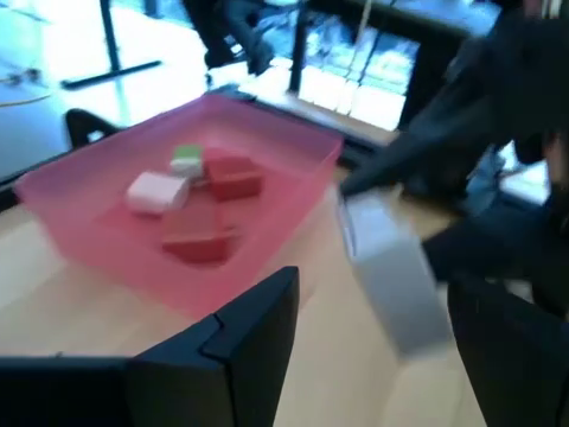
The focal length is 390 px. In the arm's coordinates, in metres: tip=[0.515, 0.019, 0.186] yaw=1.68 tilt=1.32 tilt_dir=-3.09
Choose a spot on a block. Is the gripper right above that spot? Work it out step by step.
Block: at (392, 279)
Where the gripper would land: (372, 284)
Offset right in the image: about 0.001 m
Offset up in the image: about -0.013 m
Image right, in the arm's axes = (cos(yaw), sin(yaw)) = (cos(1.68), sin(1.68)) = (-0.109, 0.994)
Image up, in the arm's axes = (-sin(yaw), cos(yaw)) = (-0.994, -0.109)
Move = offset right * image right + offset up * image up = 0.001 * (-0.109, 0.994) + (-0.013) * (-0.994, -0.109) = (0.013, 0.002) m
New position = tip + move = (0.515, 0.019) + (0.013, 0.002) = (0.528, 0.021) m
Distance to move = sqrt(0.013^2 + 0.002^2) = 0.013 m
Lined up (within 0.02 m)? 0.013 < 0.02, so yes
